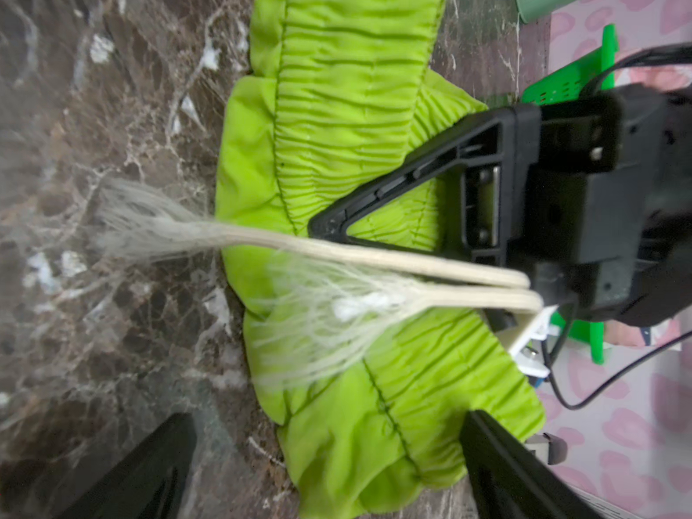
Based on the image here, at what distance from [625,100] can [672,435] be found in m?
0.591

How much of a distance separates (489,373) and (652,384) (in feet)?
1.855

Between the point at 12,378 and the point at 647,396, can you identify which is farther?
the point at 647,396

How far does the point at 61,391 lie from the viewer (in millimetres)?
84

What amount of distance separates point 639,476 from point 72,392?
698 millimetres

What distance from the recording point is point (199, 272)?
0.115 m

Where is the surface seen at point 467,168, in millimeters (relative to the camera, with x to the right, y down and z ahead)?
(49, -34, 124)

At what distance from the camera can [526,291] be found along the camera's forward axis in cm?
11.4

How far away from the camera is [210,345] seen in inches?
4.65

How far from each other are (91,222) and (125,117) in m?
0.035

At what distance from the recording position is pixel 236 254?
0.374 ft

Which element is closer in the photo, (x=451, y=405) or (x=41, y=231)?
(x=41, y=231)

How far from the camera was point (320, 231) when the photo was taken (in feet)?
0.384

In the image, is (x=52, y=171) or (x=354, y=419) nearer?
(x=52, y=171)

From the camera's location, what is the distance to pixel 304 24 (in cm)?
10.1

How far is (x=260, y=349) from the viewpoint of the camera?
0.118 meters

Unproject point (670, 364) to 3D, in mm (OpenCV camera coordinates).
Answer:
(475, 144, 466)

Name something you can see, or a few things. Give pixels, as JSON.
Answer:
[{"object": "frayed drawstring", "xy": [363, 252]}]
